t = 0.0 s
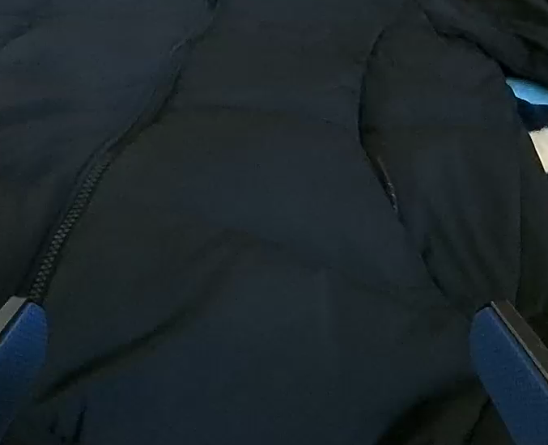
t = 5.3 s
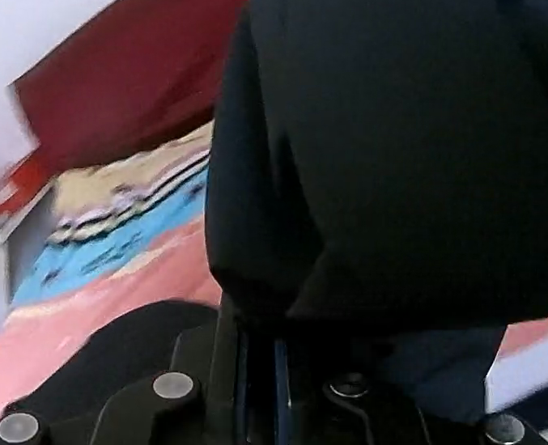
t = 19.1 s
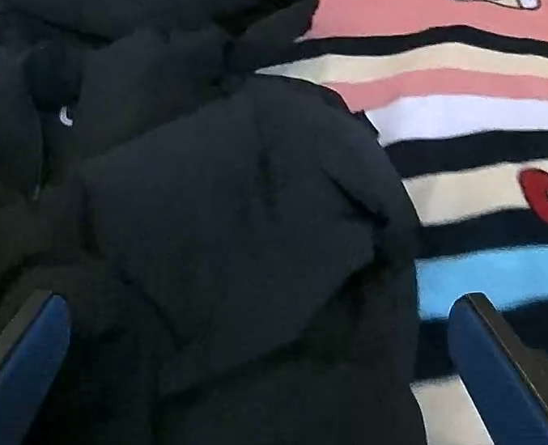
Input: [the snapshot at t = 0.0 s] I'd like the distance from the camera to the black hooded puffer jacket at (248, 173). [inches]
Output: 10.0 inches.
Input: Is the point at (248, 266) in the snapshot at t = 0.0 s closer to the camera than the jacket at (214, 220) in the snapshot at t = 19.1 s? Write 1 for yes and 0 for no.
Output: 1
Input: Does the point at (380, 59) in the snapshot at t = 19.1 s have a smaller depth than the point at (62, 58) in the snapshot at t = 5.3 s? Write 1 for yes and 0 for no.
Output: 1
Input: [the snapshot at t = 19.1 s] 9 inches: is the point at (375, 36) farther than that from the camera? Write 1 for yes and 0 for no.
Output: 1
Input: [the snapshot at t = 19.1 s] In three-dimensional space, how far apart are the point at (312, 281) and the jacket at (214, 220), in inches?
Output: 2.4 inches.
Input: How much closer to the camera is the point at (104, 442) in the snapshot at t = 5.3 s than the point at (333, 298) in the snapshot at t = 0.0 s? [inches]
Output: 5.7 inches.
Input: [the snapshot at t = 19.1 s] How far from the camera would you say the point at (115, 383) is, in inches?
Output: 8.8 inches.
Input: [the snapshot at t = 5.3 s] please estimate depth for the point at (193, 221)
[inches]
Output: 40.1 inches.
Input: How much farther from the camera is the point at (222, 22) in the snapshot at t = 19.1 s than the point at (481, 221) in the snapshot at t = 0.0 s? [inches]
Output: 9.4 inches.
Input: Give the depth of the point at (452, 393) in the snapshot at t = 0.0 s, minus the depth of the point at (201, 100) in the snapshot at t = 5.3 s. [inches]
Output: -52.7 inches.
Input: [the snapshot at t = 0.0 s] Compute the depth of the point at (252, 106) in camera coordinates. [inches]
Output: 12.0 inches.
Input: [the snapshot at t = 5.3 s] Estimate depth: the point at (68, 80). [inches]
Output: 61.3 inches.
